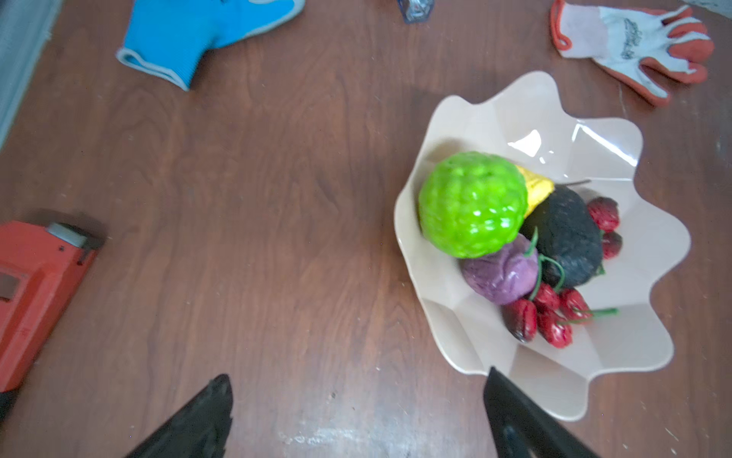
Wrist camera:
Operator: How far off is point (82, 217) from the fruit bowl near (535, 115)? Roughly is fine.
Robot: roughly 0.41 metres
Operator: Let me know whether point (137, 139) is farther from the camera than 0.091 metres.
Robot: Yes.
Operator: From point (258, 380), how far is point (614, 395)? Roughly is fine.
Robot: 0.35 metres or so.
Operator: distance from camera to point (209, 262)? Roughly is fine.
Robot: I'd say 0.22 metres.
